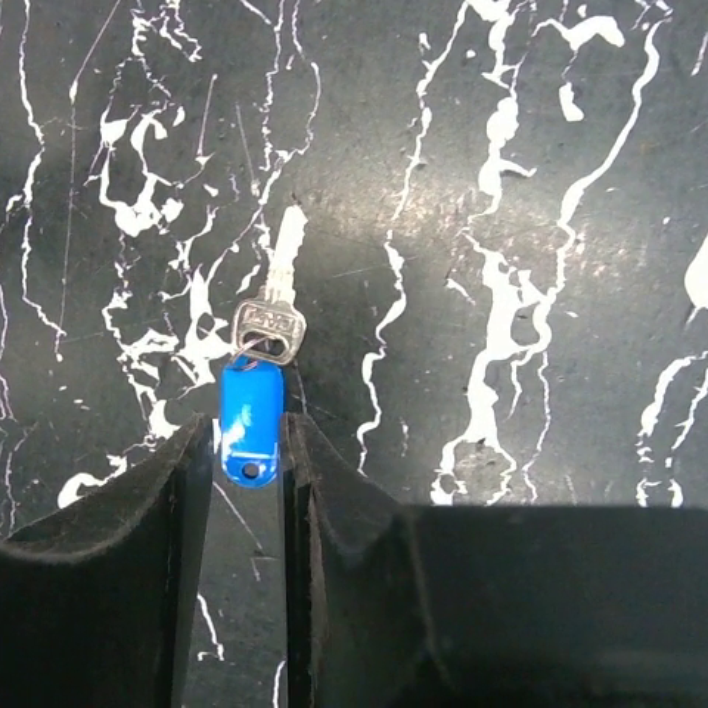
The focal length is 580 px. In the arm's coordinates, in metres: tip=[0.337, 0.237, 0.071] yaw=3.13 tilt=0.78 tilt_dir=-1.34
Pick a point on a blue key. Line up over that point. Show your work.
Blue key: pixel (261, 338)
Going straight down, the gripper lands at: (277, 393)
Offset right in the image ≈ -0.007 m
Offset up in the image ≈ 0.018 m
Image right, in the arm's axes = (cos(yaw), sin(yaw)) = (cos(3.13), sin(3.13)) = (-1.000, 0.012)
Image up, in the arm's axes = (-sin(yaw), cos(yaw)) = (-0.012, -1.000)
Move = offset right * image right + offset up * image up = -0.007 * (-1.000, 0.012) + 0.018 * (-0.012, -1.000) = (0.007, -0.018) m
New position = tip + move = (0.337, 0.237) + (0.007, -0.018) = (0.344, 0.219) m
Length of the move = sqrt(0.007^2 + (-0.018)^2) = 0.019 m
Already lined up (within 0.02 m)? 0.019 < 0.02, so yes
